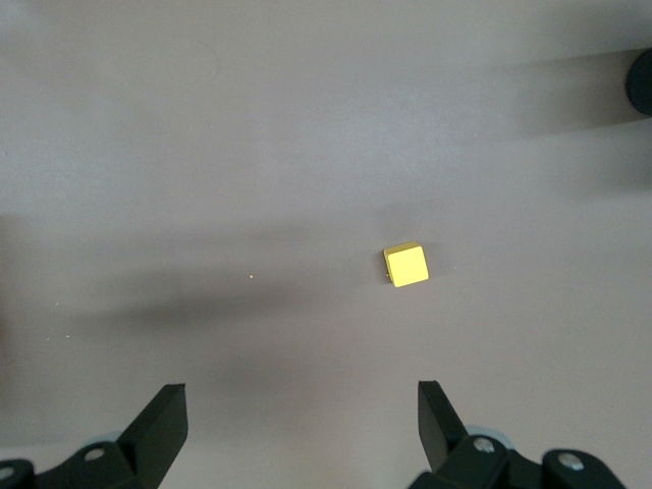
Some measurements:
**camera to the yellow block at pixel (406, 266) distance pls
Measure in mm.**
554 mm.

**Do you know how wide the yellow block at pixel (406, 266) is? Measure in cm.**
5.5 cm, roughly.

